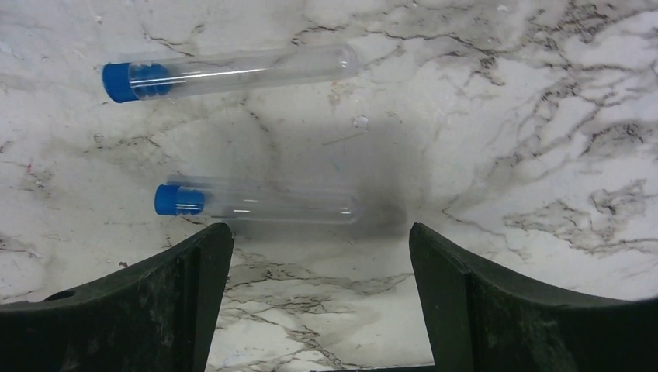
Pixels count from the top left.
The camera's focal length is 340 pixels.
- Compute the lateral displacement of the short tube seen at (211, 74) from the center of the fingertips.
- Left: 37 mm.
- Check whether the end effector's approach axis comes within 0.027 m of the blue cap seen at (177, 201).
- No.
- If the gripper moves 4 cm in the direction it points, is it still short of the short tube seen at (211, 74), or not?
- No.
